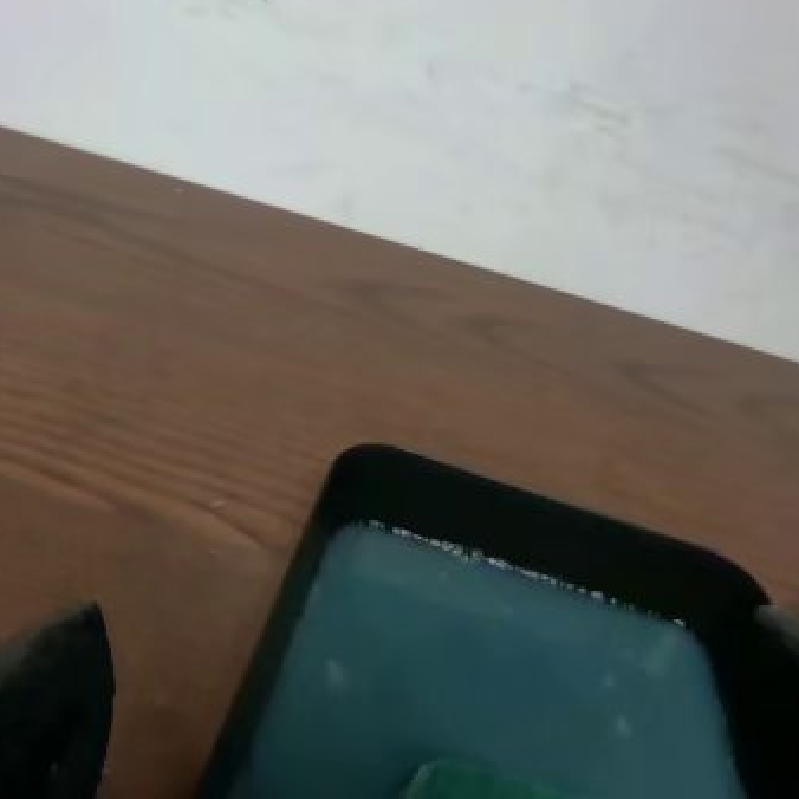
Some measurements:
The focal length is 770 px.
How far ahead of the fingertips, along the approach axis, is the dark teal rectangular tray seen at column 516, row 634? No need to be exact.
16 centimetres
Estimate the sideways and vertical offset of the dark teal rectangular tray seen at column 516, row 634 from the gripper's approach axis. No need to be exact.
4 centimetres to the right, 15 centimetres down
